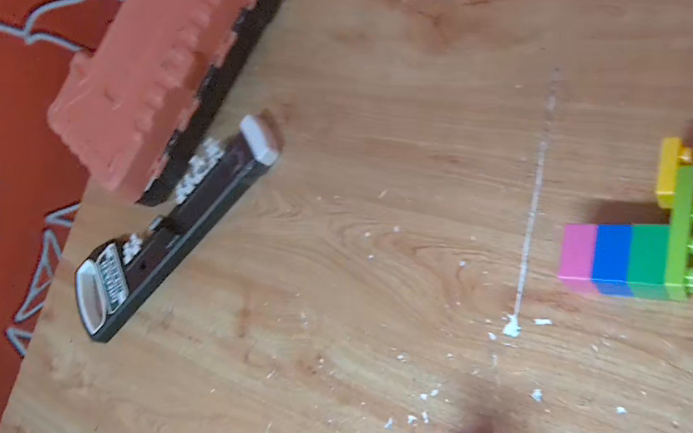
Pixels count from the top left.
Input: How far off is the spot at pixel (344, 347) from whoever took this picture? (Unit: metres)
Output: ~0.426m
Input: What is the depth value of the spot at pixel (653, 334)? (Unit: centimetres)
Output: ~29.6cm
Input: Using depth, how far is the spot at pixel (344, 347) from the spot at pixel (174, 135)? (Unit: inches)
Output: ~11.1in
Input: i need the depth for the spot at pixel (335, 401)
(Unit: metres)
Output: ~0.415m
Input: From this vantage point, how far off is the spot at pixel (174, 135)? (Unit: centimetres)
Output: ~59.0cm
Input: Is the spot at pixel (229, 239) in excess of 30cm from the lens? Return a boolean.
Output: true
